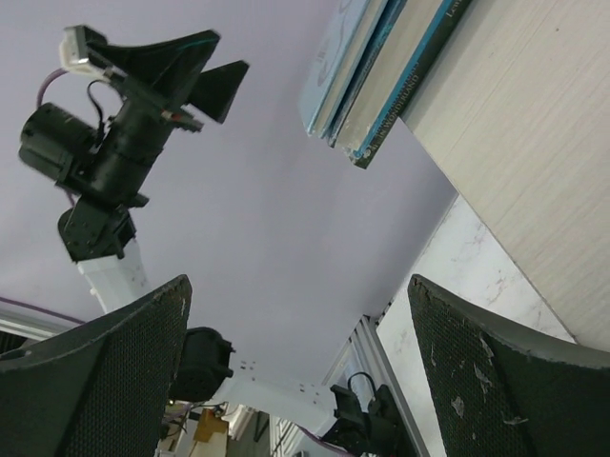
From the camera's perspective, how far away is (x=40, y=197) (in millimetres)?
746

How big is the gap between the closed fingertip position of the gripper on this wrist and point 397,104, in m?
0.148

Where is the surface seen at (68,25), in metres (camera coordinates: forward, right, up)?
(0.635, -0.405, 0.352)

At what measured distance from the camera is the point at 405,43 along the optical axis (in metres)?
0.212

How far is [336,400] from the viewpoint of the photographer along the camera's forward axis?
2.012 ft

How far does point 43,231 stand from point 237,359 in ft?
1.731

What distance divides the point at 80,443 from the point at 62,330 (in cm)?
93.2

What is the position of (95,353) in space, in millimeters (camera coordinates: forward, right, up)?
(80, -45, -27)

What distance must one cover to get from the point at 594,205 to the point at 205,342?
20.63 inches

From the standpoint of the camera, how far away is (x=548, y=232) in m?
0.109

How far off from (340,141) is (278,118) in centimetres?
52.2

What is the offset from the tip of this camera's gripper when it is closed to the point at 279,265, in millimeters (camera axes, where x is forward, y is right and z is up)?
(707, -52, -61)

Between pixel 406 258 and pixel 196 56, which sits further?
pixel 406 258

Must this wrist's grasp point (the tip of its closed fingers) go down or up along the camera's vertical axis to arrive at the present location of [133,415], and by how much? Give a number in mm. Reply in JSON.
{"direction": "down", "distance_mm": 28}

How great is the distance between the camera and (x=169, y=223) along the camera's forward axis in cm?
79.1

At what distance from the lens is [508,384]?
7.6 cm

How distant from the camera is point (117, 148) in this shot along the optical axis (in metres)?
0.393

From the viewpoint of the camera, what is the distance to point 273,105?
71.7cm

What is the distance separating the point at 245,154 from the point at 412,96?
1.784 ft

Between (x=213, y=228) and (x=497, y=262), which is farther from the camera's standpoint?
(x=213, y=228)

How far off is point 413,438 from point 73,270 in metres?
0.760

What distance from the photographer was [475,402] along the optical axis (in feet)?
0.300

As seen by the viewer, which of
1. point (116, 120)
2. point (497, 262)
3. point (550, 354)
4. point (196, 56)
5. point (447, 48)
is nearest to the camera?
point (550, 354)

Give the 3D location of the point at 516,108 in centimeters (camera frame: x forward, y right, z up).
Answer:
(14.2, 8.2, 4.7)

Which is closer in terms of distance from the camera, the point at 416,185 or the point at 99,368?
the point at 99,368

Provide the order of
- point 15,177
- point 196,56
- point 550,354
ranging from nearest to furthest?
point 550,354, point 196,56, point 15,177

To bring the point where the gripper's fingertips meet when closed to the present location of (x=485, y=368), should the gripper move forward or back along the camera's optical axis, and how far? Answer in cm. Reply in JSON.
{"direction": "back", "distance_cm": 6.4}
